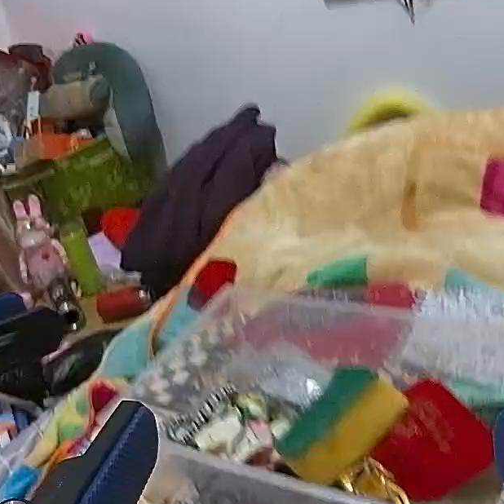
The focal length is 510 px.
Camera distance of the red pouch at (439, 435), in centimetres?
approx. 24.7 centimetres
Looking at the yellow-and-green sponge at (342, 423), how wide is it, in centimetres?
approx. 3.9 centimetres
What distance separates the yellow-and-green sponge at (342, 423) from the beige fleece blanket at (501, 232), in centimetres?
approx. 47.8 centimetres
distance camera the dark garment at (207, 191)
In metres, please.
approx. 0.927 metres
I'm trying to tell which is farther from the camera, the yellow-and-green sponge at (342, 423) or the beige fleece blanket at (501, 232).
the beige fleece blanket
